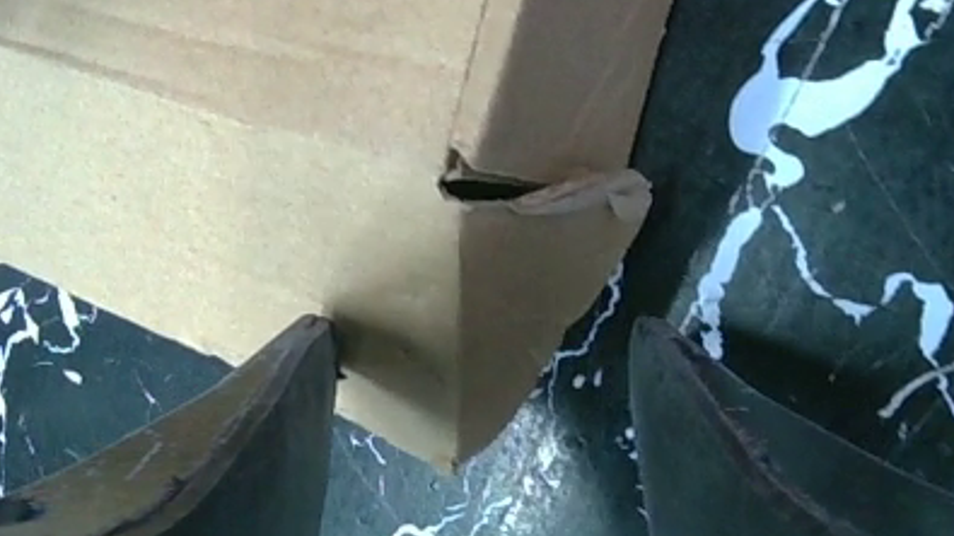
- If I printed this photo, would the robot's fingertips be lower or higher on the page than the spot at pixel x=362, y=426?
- The robot's fingertips are higher in the photo.
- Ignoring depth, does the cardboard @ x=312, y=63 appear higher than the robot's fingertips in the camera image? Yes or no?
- Yes.
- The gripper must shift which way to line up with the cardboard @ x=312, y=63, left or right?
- Relative to the end effector, the cardboard @ x=312, y=63 falls on the left.
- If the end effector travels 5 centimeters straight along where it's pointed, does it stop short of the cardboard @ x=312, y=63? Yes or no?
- No.
